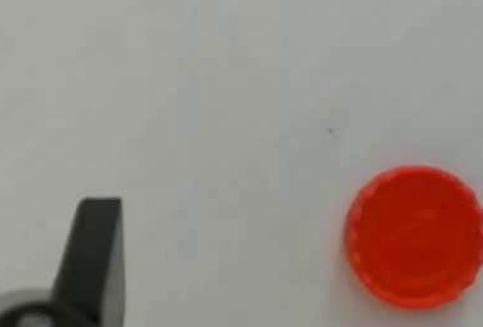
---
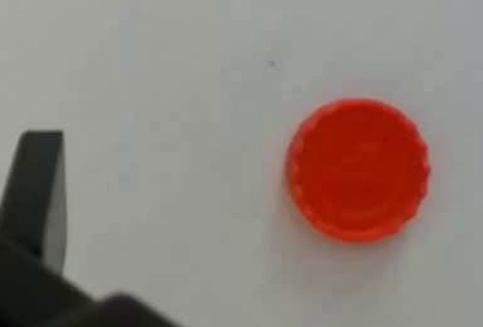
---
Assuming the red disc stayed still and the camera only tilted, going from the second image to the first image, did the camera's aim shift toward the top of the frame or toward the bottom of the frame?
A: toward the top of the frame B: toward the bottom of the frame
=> A: toward the top of the frame
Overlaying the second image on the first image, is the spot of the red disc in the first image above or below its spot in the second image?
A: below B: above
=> A: below
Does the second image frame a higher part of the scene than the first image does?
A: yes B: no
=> B: no
